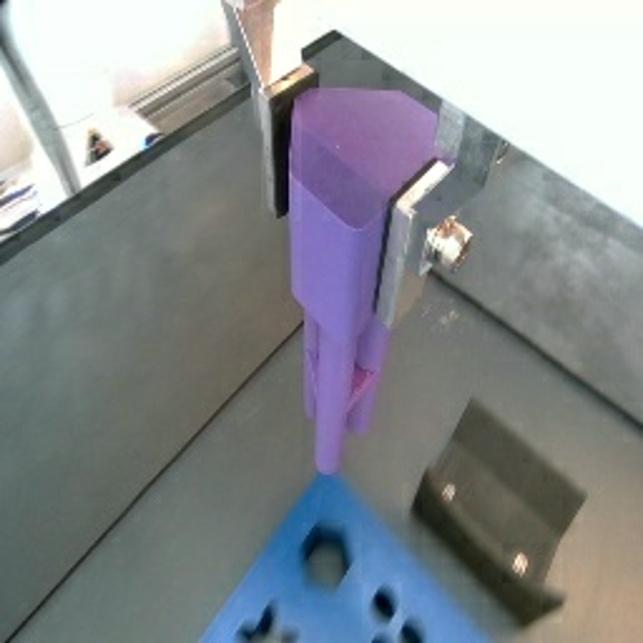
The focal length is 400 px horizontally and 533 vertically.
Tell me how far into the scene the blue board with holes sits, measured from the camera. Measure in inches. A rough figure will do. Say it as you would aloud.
fourteen inches
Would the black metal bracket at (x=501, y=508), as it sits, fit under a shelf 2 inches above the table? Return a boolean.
false
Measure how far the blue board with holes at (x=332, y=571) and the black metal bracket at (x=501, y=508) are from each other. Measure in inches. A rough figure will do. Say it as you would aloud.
seven inches
